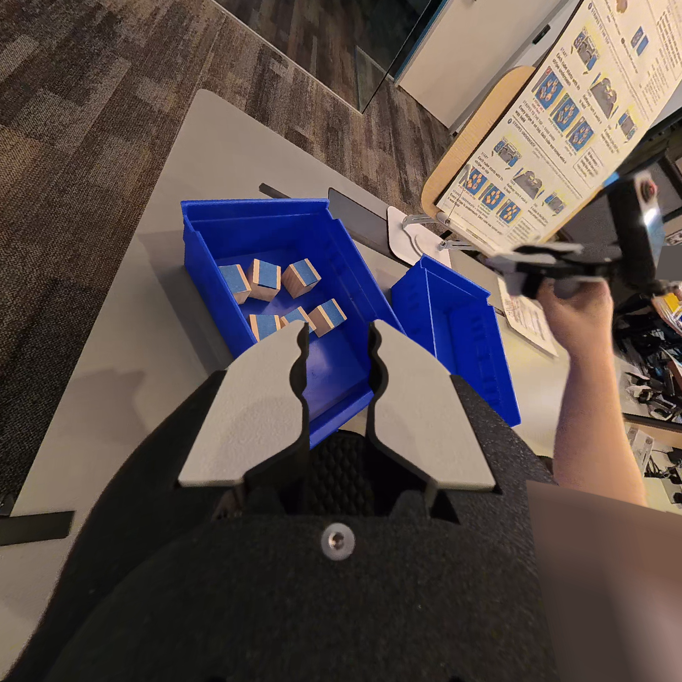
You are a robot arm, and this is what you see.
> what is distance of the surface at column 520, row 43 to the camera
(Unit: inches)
That's 119.7 in.
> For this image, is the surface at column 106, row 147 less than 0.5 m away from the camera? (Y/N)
N
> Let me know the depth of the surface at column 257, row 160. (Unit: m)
Around 0.520 m.
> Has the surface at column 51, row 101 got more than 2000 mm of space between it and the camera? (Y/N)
N
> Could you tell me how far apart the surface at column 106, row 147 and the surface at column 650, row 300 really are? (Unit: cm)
About 516.1 cm.
